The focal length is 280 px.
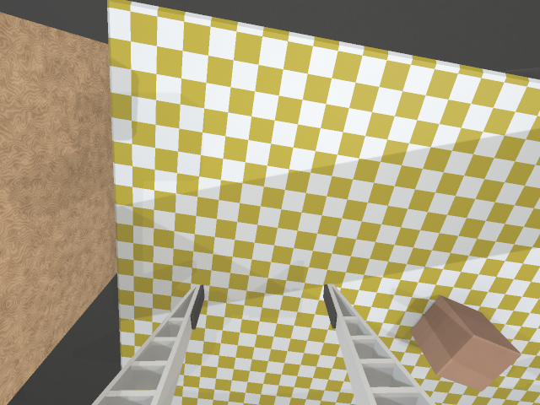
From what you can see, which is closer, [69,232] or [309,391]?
[309,391]

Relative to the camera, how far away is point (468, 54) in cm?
75.0

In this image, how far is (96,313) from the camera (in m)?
1.061

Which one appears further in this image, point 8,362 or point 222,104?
point 8,362

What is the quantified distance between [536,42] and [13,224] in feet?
4.026

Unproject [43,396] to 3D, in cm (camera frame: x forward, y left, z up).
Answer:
(122.5, 98.4, -84.1)

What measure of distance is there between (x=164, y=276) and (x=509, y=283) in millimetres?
231

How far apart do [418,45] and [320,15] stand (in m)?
0.273

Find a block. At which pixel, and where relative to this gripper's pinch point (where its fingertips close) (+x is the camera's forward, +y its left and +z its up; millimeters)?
(462, 344), offset (19, -115, -37)

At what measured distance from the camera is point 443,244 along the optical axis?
0.587 feet

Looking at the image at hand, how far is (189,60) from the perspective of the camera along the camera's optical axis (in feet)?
0.459

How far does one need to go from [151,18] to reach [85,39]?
0.555 meters

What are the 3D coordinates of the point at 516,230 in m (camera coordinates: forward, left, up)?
(0.176, -0.154, -0.018)

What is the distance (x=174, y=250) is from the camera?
0.179 meters

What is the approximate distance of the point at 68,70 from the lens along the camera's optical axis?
0.510 meters

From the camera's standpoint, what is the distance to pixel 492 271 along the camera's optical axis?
187mm

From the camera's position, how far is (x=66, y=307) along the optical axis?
0.610 metres

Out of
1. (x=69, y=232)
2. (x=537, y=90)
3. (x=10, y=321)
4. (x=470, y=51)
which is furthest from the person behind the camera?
(x=470, y=51)
